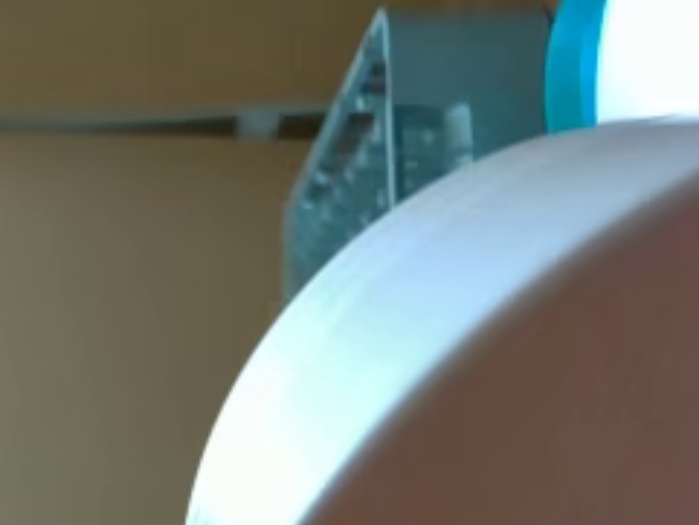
d_depth(the spot at pixel (343, 204), the spot at pixel (607, 33)) ... 40 cm
closest to lens, the spot at pixel (268, 178) or the spot at pixel (654, 459) ... the spot at pixel (654, 459)
the spot at pixel (218, 10) distance from lens ... 82 cm
the spot at pixel (166, 439) depth estimate ... 114 cm
the spot at pixel (279, 268) distance to camera ... 124 cm
